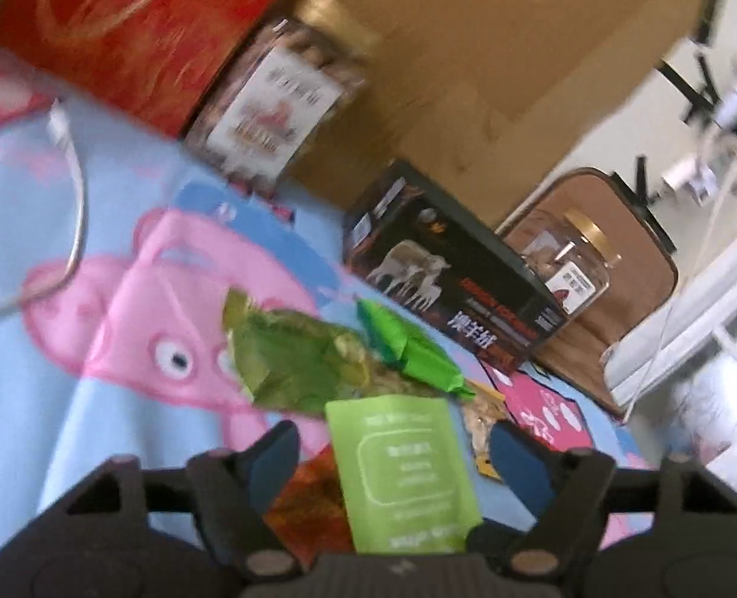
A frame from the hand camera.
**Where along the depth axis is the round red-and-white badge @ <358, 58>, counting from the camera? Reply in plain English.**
This photo doesn't show any round red-and-white badge.

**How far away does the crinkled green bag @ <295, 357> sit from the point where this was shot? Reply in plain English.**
Along the camera's viewing axis, the crinkled green bag @ <295, 357> is 8.3 in out.

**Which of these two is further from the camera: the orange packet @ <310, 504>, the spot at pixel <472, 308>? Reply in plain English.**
In this photo, of the orange packet @ <310, 504> and the spot at pixel <472, 308>, the more distant one is the spot at pixel <472, 308>.

